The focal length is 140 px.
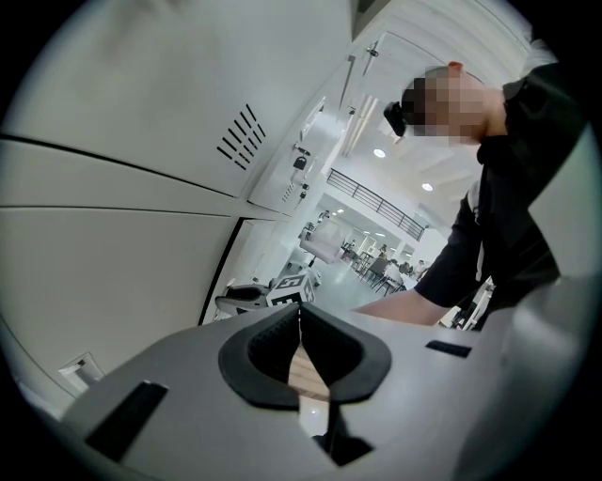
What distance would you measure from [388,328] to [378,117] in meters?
5.728

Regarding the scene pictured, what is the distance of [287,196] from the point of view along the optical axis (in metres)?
0.454

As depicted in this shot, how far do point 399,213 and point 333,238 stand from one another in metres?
5.725

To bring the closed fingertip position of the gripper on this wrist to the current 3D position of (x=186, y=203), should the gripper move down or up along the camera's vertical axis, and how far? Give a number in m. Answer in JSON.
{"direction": "up", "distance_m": 0.087}

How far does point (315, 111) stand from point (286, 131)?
0.099 metres

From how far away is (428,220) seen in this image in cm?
542.6

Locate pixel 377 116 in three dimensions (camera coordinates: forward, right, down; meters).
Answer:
(3.381, 2.489, -3.877)

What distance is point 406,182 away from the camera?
17.344 ft

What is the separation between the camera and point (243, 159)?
0.539 feet

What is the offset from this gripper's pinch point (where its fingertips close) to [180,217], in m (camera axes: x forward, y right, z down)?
(0.007, -0.128, -0.073)

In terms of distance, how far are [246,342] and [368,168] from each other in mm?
7206

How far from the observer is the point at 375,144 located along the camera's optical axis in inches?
182.49

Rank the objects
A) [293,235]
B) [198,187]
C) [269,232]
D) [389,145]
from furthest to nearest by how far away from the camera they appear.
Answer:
[389,145], [293,235], [269,232], [198,187]

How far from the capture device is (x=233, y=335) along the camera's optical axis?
0.203 feet

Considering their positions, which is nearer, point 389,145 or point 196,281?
point 196,281

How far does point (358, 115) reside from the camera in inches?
140.66

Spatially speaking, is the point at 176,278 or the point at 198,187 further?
the point at 176,278

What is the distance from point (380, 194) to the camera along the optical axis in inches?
230.40

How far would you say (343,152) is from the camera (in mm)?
5813

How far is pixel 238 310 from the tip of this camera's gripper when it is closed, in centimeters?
20.8

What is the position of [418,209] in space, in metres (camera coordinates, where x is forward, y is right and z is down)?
(5.496, 5.567, -1.301)

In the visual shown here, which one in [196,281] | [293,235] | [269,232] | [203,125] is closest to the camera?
[203,125]

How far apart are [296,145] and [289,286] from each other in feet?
0.912

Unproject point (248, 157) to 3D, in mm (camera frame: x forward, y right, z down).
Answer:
(172, -70, -108)

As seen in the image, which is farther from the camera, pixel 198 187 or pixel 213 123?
pixel 198 187

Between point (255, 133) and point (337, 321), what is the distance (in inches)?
8.41

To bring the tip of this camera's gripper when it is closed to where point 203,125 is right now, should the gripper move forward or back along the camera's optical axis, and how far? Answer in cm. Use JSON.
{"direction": "back", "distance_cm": 2.3}
